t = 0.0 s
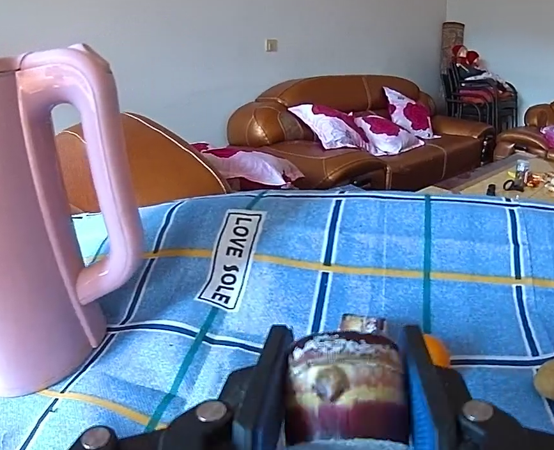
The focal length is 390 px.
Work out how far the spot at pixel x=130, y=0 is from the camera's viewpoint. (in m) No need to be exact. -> Roughly 1.9 meters
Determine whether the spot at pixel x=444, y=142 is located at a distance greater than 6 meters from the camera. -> No
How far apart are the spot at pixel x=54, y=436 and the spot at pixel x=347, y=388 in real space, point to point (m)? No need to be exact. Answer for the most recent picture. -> Roughly 0.2 meters
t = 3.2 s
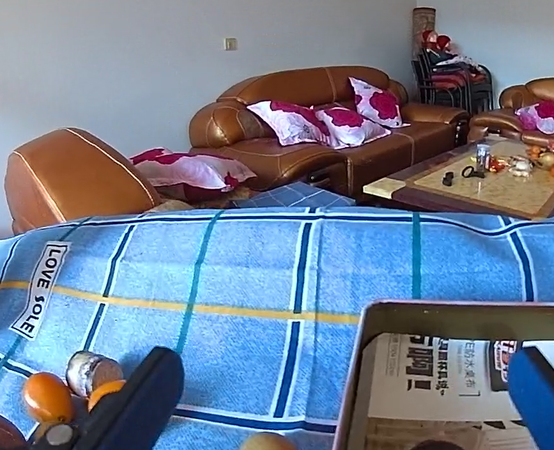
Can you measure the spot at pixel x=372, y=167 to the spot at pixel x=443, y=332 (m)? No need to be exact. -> Roughly 2.1 meters
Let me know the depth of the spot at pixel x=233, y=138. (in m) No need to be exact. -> Roughly 2.3 meters
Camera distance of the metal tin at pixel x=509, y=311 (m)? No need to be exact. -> Roughly 0.2 meters
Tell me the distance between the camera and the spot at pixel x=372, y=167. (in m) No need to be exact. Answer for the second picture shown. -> Roughly 2.2 meters
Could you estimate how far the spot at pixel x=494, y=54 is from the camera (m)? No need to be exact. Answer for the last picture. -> Roughly 3.4 meters
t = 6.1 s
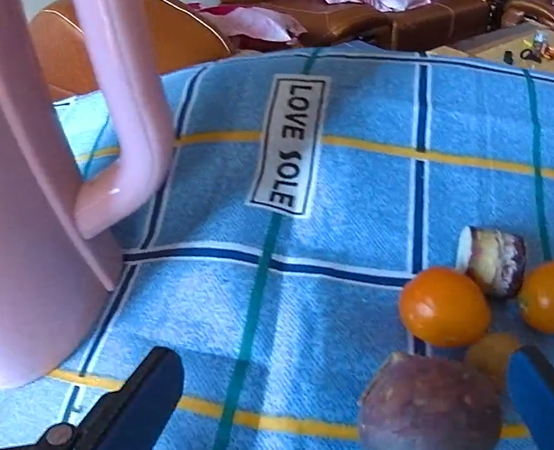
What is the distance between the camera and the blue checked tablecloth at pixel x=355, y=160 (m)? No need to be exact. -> Roughly 0.2 meters
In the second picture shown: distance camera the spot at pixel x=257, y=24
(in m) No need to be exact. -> Roughly 2.6 meters
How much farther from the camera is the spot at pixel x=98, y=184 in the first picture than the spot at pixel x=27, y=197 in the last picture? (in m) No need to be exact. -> 0.1 meters
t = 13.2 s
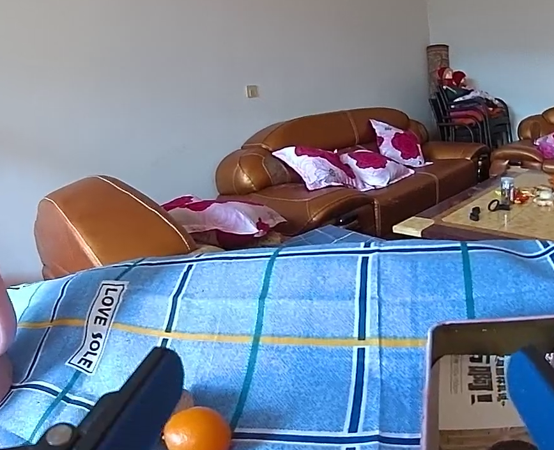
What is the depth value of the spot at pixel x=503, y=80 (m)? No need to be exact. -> Roughly 3.4 meters
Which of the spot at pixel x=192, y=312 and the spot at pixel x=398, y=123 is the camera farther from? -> The spot at pixel x=398, y=123
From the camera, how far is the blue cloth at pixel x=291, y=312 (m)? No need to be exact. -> Roughly 0.3 meters
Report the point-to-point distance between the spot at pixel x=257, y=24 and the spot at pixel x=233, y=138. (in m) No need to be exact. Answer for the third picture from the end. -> Roughly 1.0 meters
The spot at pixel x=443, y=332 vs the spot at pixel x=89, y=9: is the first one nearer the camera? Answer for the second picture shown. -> Yes
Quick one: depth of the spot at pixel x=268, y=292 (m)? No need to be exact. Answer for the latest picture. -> Roughly 0.3 meters
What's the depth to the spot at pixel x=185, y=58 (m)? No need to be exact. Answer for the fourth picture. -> Roughly 2.3 meters
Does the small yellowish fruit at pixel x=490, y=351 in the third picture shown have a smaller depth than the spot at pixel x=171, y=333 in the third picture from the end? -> Yes
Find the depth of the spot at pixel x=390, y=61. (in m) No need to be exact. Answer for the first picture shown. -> Roughly 3.4 meters
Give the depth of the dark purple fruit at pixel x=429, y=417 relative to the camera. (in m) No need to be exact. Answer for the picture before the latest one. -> Roughly 0.1 meters
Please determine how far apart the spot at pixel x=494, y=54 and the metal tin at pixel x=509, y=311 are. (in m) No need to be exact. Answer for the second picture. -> Roughly 4.2 meters
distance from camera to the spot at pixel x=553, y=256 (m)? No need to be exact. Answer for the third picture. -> Roughly 0.2 meters
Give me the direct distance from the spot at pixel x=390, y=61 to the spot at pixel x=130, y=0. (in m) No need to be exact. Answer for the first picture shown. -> Roughly 2.4 meters
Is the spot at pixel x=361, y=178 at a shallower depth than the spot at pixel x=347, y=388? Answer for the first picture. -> No
